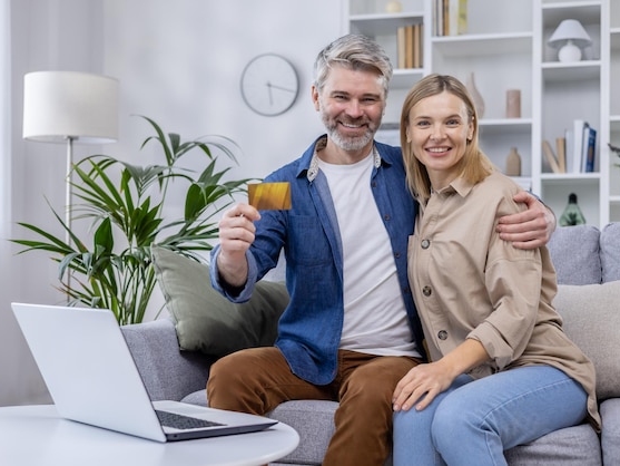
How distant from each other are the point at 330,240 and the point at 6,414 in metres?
0.82

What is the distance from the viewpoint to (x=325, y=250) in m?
2.06

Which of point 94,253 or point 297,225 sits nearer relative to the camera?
point 297,225

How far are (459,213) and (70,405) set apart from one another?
89 centimetres

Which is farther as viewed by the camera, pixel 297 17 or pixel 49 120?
pixel 297 17

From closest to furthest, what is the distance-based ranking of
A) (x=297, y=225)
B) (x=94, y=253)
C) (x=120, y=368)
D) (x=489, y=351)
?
1. (x=120, y=368)
2. (x=489, y=351)
3. (x=297, y=225)
4. (x=94, y=253)

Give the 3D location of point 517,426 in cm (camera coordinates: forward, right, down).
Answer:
(167, 38, 36)

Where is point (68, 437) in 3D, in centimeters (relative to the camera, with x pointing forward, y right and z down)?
(134, -36, 31)

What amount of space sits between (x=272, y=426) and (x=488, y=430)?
0.42 m

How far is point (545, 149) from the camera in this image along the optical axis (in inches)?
170

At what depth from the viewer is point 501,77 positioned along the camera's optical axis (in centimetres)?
457

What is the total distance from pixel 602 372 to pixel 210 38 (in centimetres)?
333

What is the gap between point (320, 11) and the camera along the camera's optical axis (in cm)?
466

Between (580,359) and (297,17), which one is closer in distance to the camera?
(580,359)

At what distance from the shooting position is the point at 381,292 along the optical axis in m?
2.03

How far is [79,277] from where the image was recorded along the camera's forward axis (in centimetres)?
477

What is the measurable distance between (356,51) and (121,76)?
122 inches

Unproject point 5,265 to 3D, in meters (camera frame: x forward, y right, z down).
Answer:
(4.07, -1.39, 0.15)

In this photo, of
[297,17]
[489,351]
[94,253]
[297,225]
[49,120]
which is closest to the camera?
[489,351]

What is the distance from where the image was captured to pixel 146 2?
493cm

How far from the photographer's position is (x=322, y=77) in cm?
213

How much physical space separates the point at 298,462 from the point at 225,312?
52cm

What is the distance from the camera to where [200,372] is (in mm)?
2311
